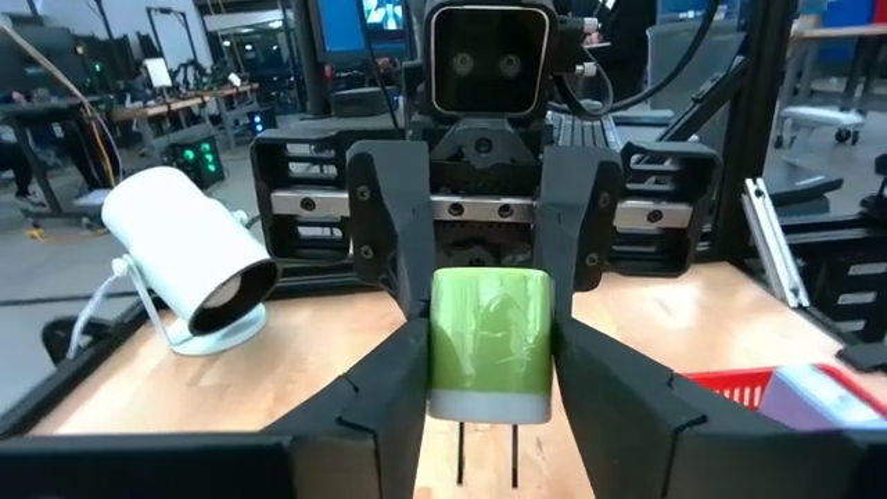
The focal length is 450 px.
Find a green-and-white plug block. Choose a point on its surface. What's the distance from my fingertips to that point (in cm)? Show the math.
Where the fingertips would meet: at (488, 332), depth: about 11.0 cm
Green-and-white plug block: at (491, 345), depth: about 10.0 cm
Ahead = object depth - fingertip depth = 10.0 - 11.0 = -1.0 cm
Right of the fingertips: about 0.0 cm
Down from the fingertips: about 0.1 cm
Distance = sqrt(ahead^2 + right^2 + down^2) = sqrt((-1.0)^2 + 0.0^2 + 0.1^2) = 1.0 cm
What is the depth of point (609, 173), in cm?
16.0
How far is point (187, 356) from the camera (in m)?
0.463
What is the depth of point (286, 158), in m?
0.184
